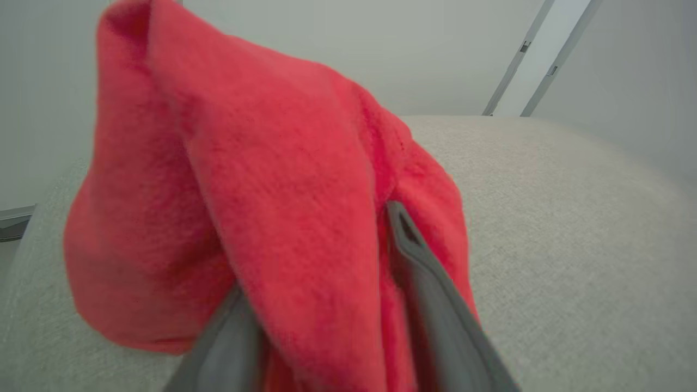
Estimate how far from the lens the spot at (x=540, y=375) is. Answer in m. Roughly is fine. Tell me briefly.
About 0.12 m from the camera.
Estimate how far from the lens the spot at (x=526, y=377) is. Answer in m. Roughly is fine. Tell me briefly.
About 0.12 m from the camera.
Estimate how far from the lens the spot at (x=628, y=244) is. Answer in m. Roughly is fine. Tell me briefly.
About 0.23 m from the camera.
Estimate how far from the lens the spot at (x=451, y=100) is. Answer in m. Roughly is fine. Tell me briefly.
About 0.91 m from the camera.
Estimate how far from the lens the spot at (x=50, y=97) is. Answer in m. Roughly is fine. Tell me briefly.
About 0.37 m from the camera.
